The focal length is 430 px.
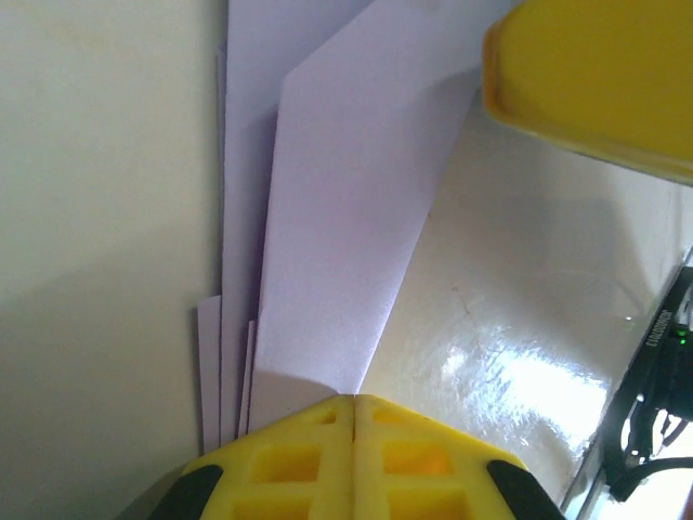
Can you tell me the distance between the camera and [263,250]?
0.252 feet

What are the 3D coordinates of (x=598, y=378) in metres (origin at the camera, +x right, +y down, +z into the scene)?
(0.135, 0.064, 0.227)

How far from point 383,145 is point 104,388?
70mm

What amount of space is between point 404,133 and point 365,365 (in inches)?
2.13

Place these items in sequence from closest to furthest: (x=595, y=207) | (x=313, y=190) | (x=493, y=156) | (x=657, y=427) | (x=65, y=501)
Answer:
(x=65, y=501)
(x=313, y=190)
(x=493, y=156)
(x=595, y=207)
(x=657, y=427)

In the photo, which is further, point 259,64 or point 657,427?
point 657,427

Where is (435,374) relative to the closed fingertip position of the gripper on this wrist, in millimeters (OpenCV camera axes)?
(23, -3, 26)

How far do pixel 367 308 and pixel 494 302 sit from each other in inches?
2.35

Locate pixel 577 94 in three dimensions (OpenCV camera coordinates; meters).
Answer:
(0.031, -0.022, 0.058)

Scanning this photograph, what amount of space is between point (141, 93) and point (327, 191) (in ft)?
0.120

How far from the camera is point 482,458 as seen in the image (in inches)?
2.53

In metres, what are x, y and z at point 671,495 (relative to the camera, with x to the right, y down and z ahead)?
(0.336, 0.244, 0.437)

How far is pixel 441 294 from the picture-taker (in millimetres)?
117

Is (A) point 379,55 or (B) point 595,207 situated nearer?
(A) point 379,55

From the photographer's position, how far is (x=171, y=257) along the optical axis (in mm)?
66

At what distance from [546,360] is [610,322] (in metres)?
0.083

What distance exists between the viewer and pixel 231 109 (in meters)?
0.070

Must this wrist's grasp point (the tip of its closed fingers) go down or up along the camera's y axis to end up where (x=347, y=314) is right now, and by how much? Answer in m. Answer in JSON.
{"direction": "up", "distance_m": 0.023}

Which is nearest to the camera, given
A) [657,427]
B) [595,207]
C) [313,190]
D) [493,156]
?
[313,190]

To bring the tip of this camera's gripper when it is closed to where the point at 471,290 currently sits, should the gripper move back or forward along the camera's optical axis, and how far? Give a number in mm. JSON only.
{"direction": "forward", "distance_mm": 34}

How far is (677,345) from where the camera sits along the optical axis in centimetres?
28.8

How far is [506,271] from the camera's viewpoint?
0.141 metres

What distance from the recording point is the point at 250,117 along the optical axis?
72 millimetres

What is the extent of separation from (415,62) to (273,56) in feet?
0.126

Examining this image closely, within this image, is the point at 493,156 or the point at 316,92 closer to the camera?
the point at 316,92

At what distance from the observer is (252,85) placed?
2.81 inches

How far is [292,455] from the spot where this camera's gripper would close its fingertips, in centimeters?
2.4
